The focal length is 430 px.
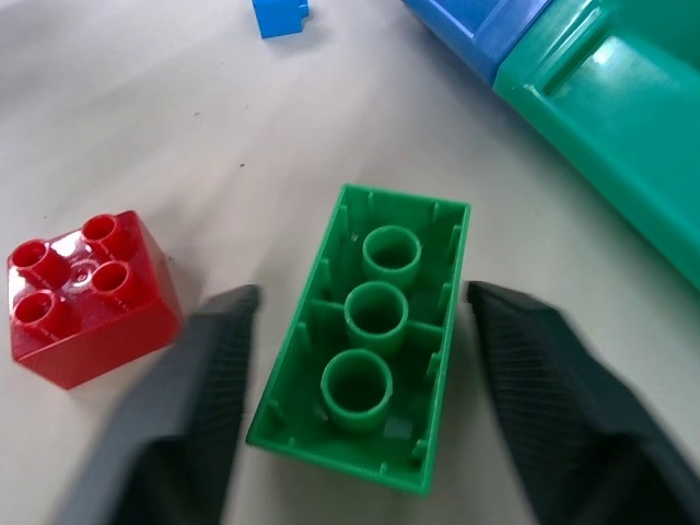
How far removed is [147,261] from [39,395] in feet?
0.139

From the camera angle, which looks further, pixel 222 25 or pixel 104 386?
pixel 222 25

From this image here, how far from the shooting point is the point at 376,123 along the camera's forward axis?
5.95 inches

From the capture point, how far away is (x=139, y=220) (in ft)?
0.352

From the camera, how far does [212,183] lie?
0.459 feet

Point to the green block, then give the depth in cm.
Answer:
(370, 347), 8.6 cm

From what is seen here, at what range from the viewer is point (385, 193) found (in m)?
0.102

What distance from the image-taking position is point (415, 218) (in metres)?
0.104

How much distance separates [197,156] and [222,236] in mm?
40

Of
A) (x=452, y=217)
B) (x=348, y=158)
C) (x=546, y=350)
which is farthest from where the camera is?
(x=348, y=158)

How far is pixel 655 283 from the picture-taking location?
10.5cm

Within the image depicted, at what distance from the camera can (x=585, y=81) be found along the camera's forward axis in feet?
0.330

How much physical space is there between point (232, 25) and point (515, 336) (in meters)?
0.184

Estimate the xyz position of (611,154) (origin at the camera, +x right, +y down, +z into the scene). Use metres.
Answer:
(0.059, -0.024, 0.095)

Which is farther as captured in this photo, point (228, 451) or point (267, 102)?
point (267, 102)

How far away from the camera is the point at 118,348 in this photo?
0.100 meters

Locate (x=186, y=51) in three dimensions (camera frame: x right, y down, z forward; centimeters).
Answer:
(-6.8, -9.0, 18.5)

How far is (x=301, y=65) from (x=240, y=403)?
0.139 m
